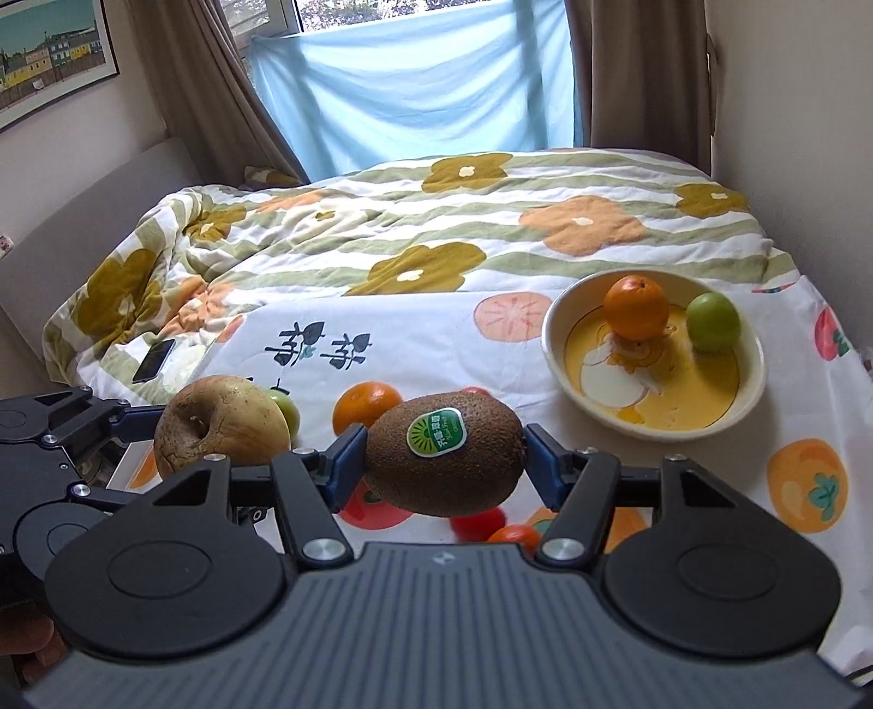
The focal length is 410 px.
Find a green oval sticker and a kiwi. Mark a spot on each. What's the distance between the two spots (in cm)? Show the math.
Green oval sticker: at (437, 432), depth ≈ 12.3 cm
Kiwi: at (456, 476), depth ≈ 11.7 cm
Difference across the image ≈ 1.4 cm
Depth difference = 12.3 - 11.7 = 0.6 cm
Straight-line distance = √(difference across the image² + depth difference²) = √(1.4² + 0.6²) = 1.5 cm
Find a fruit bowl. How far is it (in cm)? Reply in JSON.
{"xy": [653, 390], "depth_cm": 29.6}
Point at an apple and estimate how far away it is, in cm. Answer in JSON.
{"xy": [710, 316], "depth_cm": 28.5}
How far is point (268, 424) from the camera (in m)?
0.172
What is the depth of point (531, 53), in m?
1.235
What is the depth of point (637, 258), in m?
0.738
